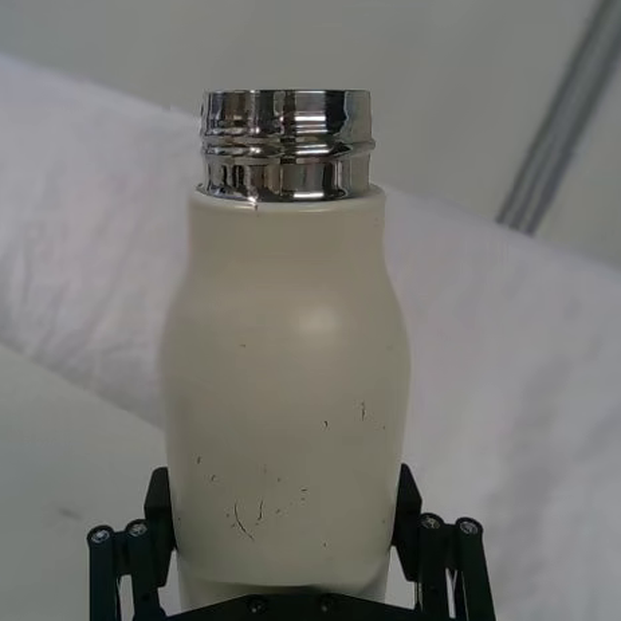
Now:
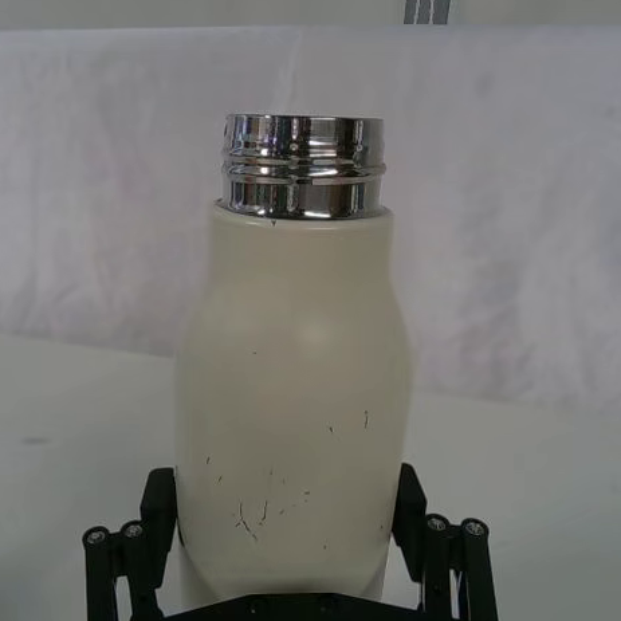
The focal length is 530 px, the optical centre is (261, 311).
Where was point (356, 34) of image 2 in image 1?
[470, 225]
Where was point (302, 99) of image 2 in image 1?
[402, 263]
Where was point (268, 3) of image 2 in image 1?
[385, 144]
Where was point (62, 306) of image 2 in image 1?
[110, 359]
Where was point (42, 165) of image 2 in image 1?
[141, 231]
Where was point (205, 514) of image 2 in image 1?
moved
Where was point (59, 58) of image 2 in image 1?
[194, 148]
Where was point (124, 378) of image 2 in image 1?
[155, 464]
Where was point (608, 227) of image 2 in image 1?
out of view
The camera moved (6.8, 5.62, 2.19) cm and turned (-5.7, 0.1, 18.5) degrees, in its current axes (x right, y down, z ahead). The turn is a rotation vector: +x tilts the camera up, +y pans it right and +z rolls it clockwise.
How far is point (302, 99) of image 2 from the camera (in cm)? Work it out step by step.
Same point in image 1: (402, 263)
Lens distortion: small
Without the rotation = (402, 263) rotated by (5.7, -0.1, -18.5) degrees = (372, 167)
Disparity in x = 372 - 302 = 70 px
Pixels from centre = 372 - 261 = 111 px
Depth = (focal length · move right - pixels from centre · move ahead) / disparity = (530 · 6.8 - 111 · 2.19) / 70 = (3604 - 243.09) / 70 = 3360.91 / 70 = 48.0 cm
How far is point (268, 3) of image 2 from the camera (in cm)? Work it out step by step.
Same point in image 1: (385, 144)
Lens distortion: small
Without the rotation = (385, 144) rotated by (5.7, -0.1, -18.5) degrees = (319, 52)
Disparity in x = 319 - 268 = 51 px
Pixels from centre = 319 - 261 = 58 px
Depth = (focal length · move right - pixels from centre · move ahead) / disparity = (530 · 6.8 - 58 · 2.19) / 51 = (3604 - 127.02) / 51 = 3476.98 / 51 = 68.2 cm
